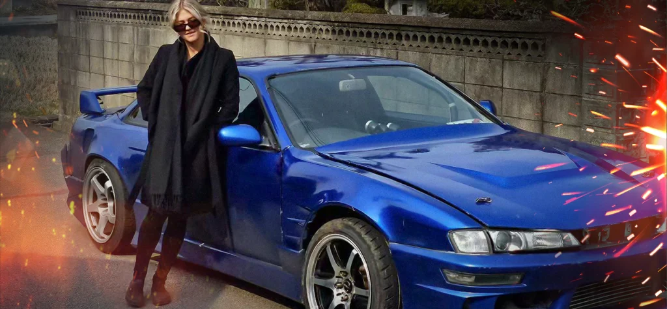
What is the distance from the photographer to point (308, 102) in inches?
224

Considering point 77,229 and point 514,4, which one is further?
point 514,4

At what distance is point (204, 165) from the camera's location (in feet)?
18.3

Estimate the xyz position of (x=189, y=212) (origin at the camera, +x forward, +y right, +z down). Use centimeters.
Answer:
(559, -83, 33)

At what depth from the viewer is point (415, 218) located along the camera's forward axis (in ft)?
14.6

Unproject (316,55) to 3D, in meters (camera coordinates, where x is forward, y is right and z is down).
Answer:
(6.64, -0.11, -0.68)

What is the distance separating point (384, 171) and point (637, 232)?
1.24 metres

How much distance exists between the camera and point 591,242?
4414 millimetres

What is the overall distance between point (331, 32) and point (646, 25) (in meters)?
4.08

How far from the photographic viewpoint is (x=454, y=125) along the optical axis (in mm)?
5859

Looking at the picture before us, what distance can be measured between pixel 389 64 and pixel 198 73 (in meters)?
1.42

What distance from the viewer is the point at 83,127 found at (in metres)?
7.43

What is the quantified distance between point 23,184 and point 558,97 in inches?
217

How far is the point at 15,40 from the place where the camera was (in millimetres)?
20234

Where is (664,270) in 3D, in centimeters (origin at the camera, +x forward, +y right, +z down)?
(470, 160, 56)

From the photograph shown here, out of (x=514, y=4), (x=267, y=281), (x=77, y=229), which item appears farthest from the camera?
(x=514, y=4)

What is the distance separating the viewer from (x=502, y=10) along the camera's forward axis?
61.6ft

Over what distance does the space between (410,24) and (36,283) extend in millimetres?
5058

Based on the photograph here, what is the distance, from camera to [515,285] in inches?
168

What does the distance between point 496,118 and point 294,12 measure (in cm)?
585

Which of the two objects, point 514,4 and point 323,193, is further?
point 514,4

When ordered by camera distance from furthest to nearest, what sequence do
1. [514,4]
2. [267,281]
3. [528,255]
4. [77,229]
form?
[514,4] > [77,229] > [267,281] > [528,255]

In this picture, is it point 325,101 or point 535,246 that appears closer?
point 535,246
